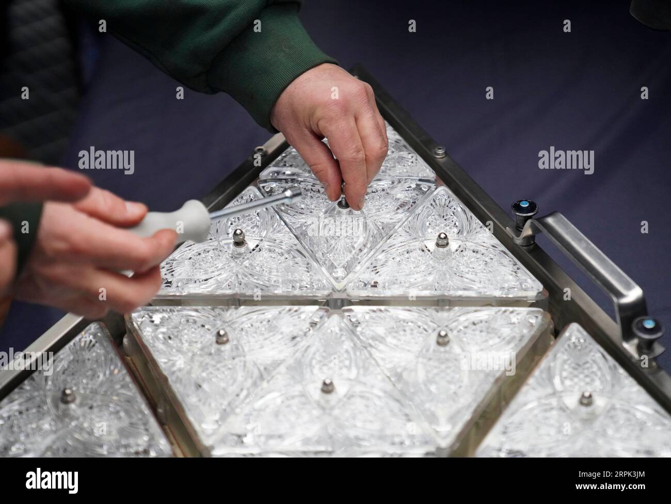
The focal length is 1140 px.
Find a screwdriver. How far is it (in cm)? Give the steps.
Position in the image: (203, 217)
Edge pixels: (128, 230), (300, 195)
Size in the image = sqrt((300 - 128)**2 + (230 - 195)**2) = 176 px
Actual size ~ 11.3 cm
Distance from the camera = focal length * actual size / size in the image = 1140 * 11.3 / 176 = 73.2 cm
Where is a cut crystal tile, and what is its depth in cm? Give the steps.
Position in the image: (326, 406)
Edge pixels: (229, 418), (409, 404)
Size in the image = sqrt((409 - 229)**2 + (418 - 404)**2) = 181 px
Actual size ~ 11.2 cm
Distance from the camera = focal length * actual size / size in the image = 1140 * 11.2 / 181 = 70.5 cm
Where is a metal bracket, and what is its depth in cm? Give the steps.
Position in the image: (600, 273)
Edge pixels: (522, 199), (663, 350)
Size in the image = sqrt((663 - 522)**2 + (350 - 199)**2) = 207 px
Actual size ~ 13.1 cm
Distance from the camera = focal length * actual size / size in the image = 1140 * 13.1 / 207 = 72.1 cm
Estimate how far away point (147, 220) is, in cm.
71.1
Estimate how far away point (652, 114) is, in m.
1.056
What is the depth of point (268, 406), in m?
0.718
